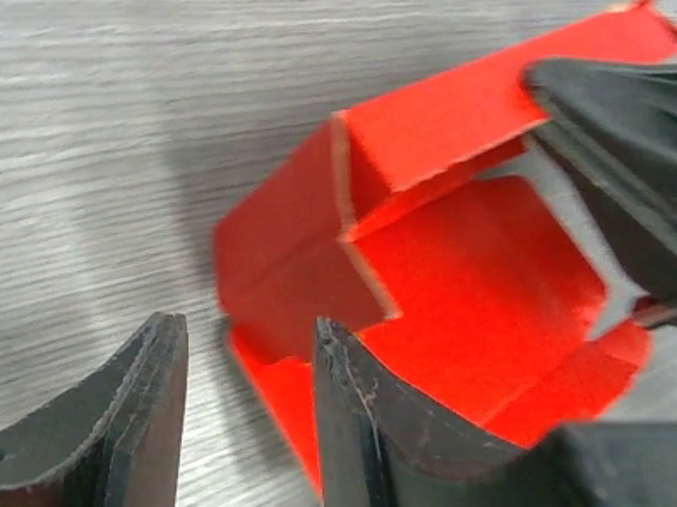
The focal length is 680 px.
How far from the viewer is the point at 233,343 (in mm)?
210

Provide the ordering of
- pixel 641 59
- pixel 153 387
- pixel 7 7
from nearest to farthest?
pixel 153 387 → pixel 7 7 → pixel 641 59

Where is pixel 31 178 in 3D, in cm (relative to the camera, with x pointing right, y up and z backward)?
(-8.7, 2.1, -18.3)

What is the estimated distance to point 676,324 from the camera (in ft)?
0.76

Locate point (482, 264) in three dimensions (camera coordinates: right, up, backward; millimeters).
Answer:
(56, -4, -272)

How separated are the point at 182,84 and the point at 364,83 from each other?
0.254 ft

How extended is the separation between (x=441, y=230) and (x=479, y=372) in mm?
56

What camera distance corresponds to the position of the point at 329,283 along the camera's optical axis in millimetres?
170

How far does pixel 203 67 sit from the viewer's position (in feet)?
0.72

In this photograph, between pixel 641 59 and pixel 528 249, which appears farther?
pixel 528 249

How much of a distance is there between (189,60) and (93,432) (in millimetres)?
163

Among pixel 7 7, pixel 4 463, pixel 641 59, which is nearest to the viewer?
pixel 4 463

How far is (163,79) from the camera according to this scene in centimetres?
21.1

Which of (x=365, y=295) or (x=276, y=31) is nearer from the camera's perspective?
(x=365, y=295)

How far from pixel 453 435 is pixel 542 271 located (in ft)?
0.70

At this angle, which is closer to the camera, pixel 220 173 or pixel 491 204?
pixel 220 173

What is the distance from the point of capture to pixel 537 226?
0.959 feet

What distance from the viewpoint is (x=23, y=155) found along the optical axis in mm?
182

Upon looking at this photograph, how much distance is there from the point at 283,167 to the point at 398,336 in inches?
3.60

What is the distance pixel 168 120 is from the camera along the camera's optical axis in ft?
0.69

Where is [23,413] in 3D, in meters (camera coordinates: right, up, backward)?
(-0.086, -0.044, -0.175)

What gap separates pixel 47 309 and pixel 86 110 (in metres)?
0.06

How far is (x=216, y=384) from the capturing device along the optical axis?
0.21 metres
